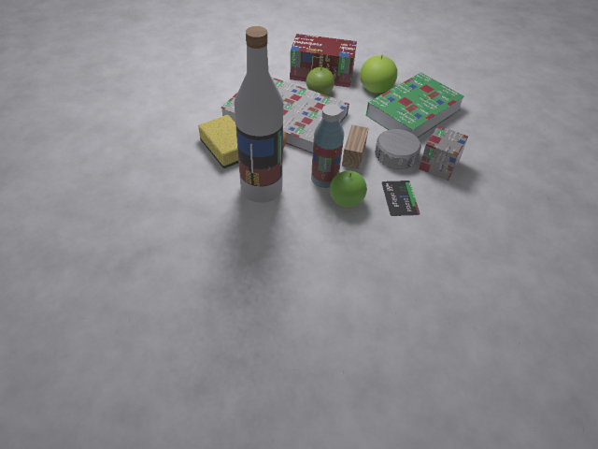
> the depth at the book at (415,105) (mm)?
1035
> i need the depth for the can at (397,149)
Answer in mm.
943
> how far away is the block at (354,147) from the camera in this shot
Answer in mm.
931
> Please compare the point at (572,416) and the point at (225,145) and say which is nearer to the camera.
point at (572,416)
